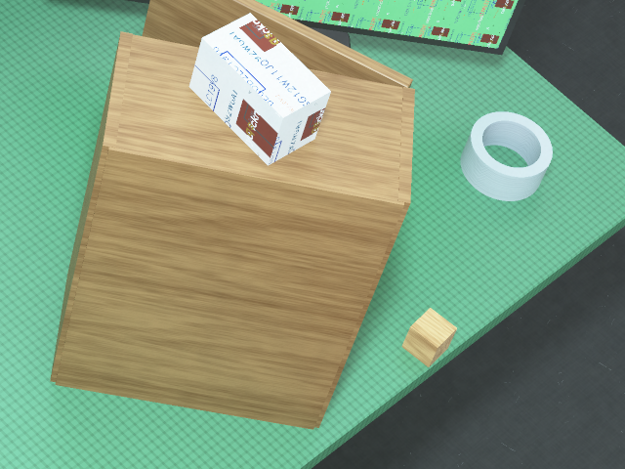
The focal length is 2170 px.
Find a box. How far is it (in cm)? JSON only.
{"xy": [259, 88], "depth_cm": 206.6}
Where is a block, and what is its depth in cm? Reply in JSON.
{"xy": [429, 337], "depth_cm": 249.0}
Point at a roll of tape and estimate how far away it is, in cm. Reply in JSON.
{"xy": [497, 173], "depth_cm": 266.3}
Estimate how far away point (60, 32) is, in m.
2.708
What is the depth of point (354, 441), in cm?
316.2
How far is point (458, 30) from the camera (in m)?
2.696
